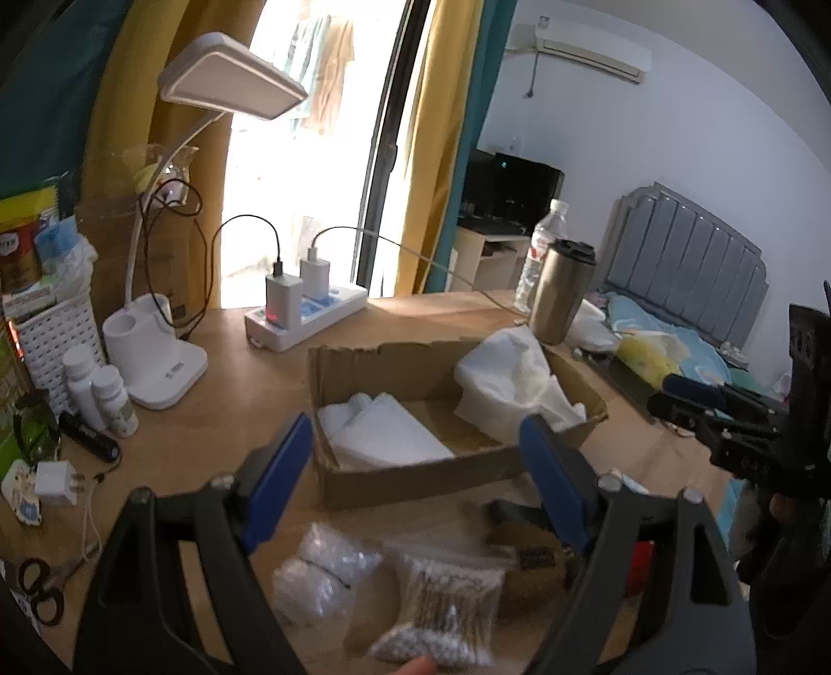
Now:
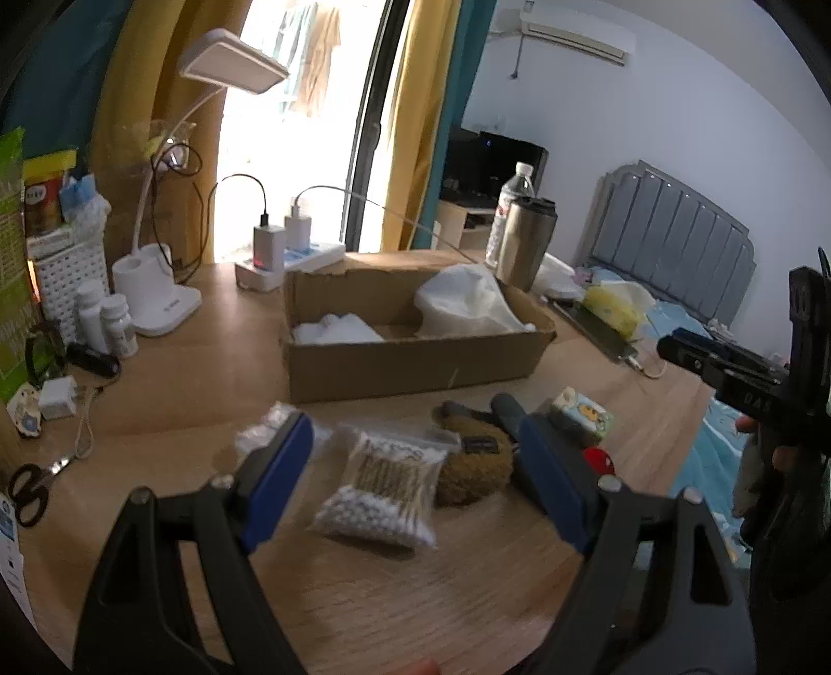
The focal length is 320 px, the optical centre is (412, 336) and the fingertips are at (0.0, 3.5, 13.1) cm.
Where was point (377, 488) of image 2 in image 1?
[438, 624]
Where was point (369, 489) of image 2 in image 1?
[430, 626]
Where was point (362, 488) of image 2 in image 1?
[423, 625]
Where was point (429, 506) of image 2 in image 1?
[490, 633]
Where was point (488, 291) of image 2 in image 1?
[537, 367]
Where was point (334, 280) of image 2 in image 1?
[364, 356]
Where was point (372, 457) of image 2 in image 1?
[430, 592]
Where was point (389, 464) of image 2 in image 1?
[448, 597]
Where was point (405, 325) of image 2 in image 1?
[442, 400]
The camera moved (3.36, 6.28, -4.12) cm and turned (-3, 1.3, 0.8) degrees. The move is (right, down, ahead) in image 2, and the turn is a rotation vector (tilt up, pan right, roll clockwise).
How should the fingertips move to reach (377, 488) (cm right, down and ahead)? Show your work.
Same point in image 1: (438, 624)
Lens distortion: too large to triangulate
Estimated depth ≈ 17.0 cm
Right of the camera ≈ -2.0 cm
Down from the camera ≈ 8.9 cm
Offset = (right, down, depth) - fingertips = (-2.0, 8.9, 17.0) - (0.0, 3.5, 13.1) = (-2.0, 5.4, 3.9) cm
Between the fingers? no
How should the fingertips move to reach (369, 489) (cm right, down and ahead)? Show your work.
Same point in image 1: (430, 626)
Lens distortion: too large to triangulate
Estimated depth ≈ 16.9 cm
Right of the camera ≈ -2.5 cm
Down from the camera ≈ 8.9 cm
Offset = (right, down, depth) - fingertips = (-2.5, 8.9, 16.9) - (0.0, 3.5, 13.1) = (-2.5, 5.4, 3.8) cm
Between the fingers? no
